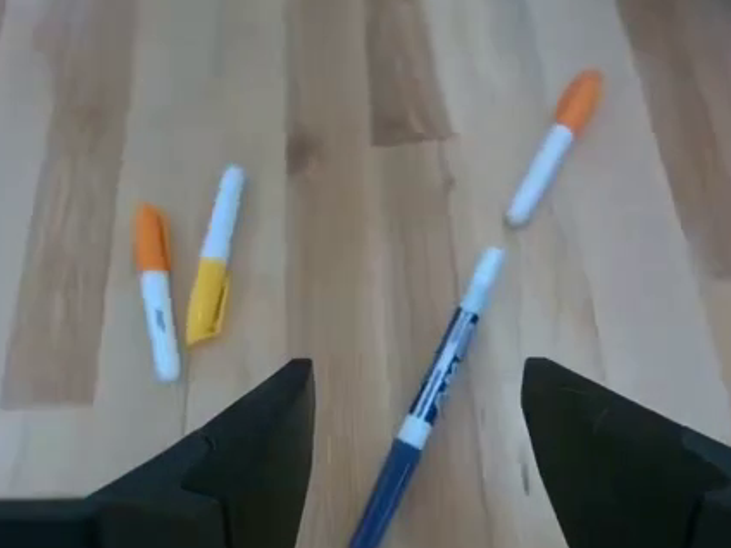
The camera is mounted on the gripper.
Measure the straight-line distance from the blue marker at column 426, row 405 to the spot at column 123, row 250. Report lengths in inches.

About 6.4 inches, straight-line.

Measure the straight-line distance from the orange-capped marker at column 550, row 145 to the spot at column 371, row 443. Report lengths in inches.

About 6.0 inches, straight-line.

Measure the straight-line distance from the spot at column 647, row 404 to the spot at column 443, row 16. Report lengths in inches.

About 8.5 inches, straight-line.

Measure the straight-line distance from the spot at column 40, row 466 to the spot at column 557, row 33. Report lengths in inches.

About 12.4 inches, straight-line.

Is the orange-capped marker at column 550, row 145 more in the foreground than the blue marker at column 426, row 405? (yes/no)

No.

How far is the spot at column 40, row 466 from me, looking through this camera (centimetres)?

It's about 23.4 centimetres away.

